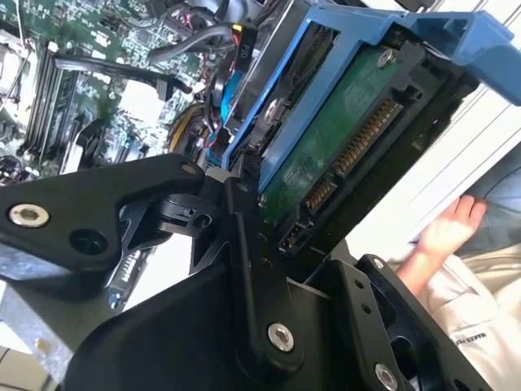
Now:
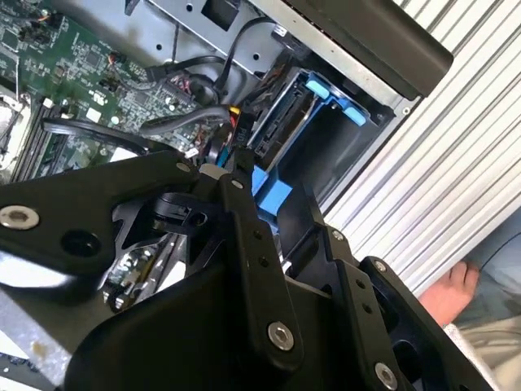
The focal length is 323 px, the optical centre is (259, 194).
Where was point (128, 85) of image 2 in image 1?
[129, 23]
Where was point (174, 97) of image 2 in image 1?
[176, 33]
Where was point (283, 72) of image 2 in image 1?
out of view
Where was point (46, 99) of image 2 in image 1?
[51, 43]
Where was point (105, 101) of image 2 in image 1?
[108, 42]
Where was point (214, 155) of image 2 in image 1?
[220, 87]
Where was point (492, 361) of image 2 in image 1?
[492, 285]
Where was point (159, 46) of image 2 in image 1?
out of view
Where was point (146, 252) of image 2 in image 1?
hidden
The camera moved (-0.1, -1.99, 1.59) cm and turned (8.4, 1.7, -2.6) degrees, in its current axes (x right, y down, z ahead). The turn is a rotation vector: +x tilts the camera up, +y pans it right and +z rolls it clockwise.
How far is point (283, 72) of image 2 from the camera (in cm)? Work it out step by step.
Match in image 1: out of view, so can't triangulate
Estimated depth ~ 26.7 cm
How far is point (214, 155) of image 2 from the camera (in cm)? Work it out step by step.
Match in image 1: (220, 87)
Lens distortion: small
Without the rotation = (220, 87) rotated by (-8.4, -1.7, 2.6) degrees = (216, 135)
Shift in y = 135 - 155 = -20 px
Pixels from centre = 135 - 194 = -59 px
Depth = (focal length * move down - pixels from centre * move ahead) / shift = (323 * (-1.99) - (-59) * 1.59) / (-20) = (-642.77 - (-93.81)) / (-20) = -548.96 / (-20) = 27.4 cm
